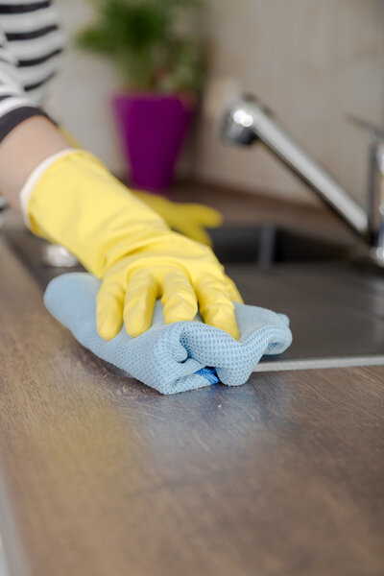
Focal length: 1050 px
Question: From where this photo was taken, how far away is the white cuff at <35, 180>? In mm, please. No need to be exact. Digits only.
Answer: 1005

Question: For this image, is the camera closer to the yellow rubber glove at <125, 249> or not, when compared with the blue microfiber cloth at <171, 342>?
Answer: no

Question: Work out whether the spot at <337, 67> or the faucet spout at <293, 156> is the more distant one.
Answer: spot at <337, 67>

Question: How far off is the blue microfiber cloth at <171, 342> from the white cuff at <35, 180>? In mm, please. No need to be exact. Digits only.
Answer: 264

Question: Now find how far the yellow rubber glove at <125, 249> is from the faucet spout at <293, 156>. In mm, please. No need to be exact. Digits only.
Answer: 417

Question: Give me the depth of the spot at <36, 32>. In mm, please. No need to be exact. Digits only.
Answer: 1283

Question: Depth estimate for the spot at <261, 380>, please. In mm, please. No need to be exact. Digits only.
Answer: 877

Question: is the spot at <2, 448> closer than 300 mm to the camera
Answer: no

